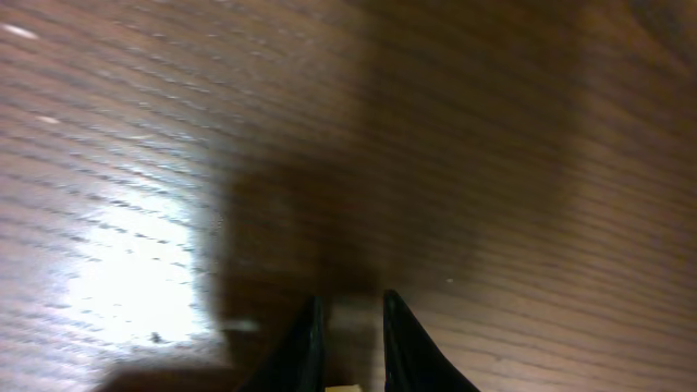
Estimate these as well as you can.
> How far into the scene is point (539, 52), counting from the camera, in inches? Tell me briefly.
Point (539, 52) has a depth from the camera of 3.7 inches.
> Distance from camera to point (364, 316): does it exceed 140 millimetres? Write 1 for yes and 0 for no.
0
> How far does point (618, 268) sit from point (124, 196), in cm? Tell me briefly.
From point (124, 196) to point (618, 268) it is 14.6 centimetres.
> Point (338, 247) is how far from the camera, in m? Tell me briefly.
The distance between the lens and point (338, 247) is 0.095 metres.
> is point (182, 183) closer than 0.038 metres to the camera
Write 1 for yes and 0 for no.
0
